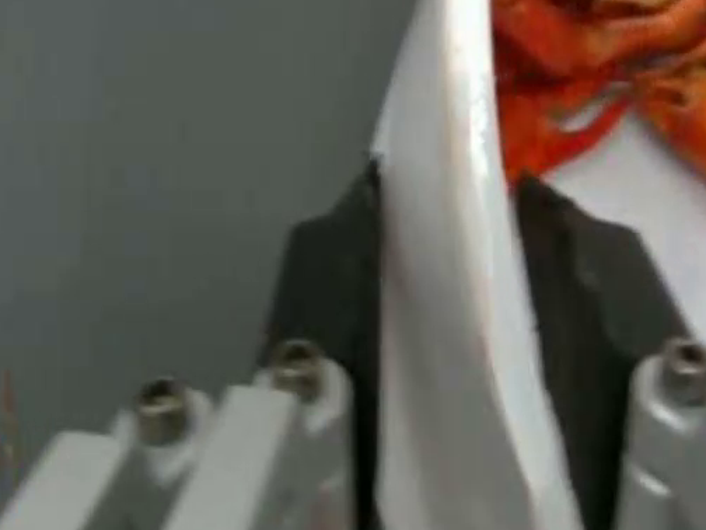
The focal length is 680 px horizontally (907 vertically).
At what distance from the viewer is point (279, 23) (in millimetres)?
182

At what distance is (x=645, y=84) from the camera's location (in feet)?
0.57

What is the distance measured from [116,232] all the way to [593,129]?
0.12 m

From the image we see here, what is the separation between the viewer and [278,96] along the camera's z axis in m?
0.18

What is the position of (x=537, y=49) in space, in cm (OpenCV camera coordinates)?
(4.6, -4.0, 16.5)

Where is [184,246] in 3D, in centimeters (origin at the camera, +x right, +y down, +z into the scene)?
(-3.8, -0.3, 15.8)

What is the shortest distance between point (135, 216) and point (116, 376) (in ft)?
0.09

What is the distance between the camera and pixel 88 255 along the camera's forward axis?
0.15 meters

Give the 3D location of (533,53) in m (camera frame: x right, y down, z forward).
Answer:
(0.045, -0.040, 0.165)

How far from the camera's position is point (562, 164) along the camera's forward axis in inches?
6.73

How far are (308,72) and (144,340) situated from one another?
0.07m

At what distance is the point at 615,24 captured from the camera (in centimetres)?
17.3

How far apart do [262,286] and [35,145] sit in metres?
0.06

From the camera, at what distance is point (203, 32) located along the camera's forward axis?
17.3cm

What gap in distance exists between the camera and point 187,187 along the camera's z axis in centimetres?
16.2

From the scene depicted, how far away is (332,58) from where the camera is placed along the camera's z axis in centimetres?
18.5
